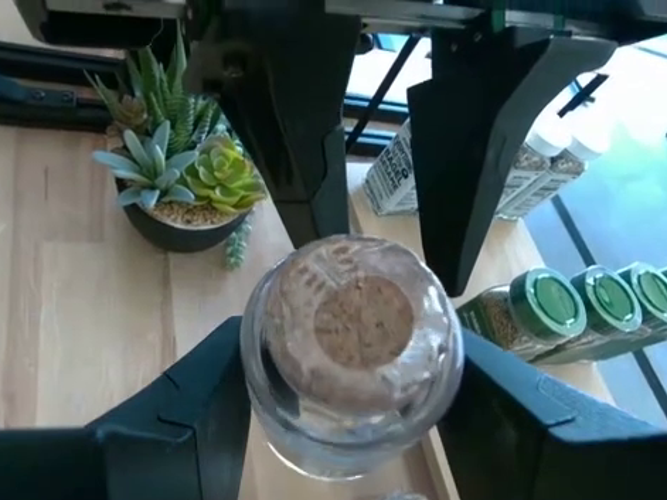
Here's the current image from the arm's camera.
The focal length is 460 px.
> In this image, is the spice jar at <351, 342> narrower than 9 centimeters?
yep
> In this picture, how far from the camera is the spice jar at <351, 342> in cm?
The spice jar at <351, 342> sits about 7.1 centimeters away.
